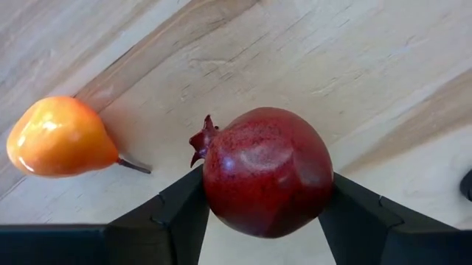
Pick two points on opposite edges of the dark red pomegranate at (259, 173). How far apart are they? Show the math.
Actual size ≈ 4.3 cm
Endpoints: (204, 182), (330, 163)
Size in pixels = √((330 − 204)² + (182 − 163)²) = 127 px
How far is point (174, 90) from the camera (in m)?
0.106
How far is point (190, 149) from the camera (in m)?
0.115
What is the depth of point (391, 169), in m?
0.126
